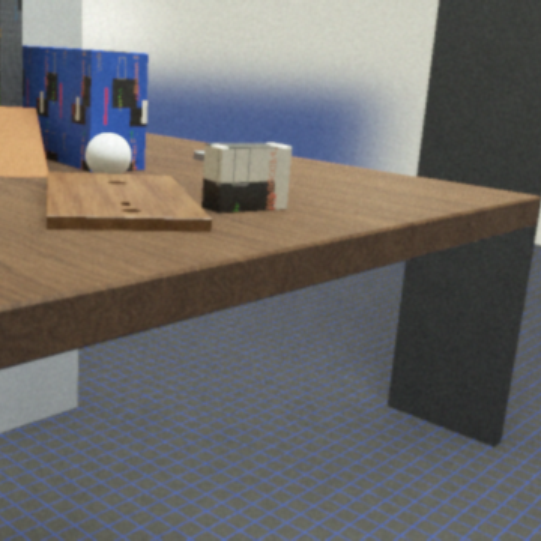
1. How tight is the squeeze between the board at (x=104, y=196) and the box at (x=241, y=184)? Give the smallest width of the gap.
0.9 centimeters.
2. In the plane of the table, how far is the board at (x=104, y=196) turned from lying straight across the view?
74°.
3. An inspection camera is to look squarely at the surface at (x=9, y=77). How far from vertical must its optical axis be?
90°.
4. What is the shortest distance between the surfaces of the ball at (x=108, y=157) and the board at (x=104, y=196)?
1.6 centimeters.
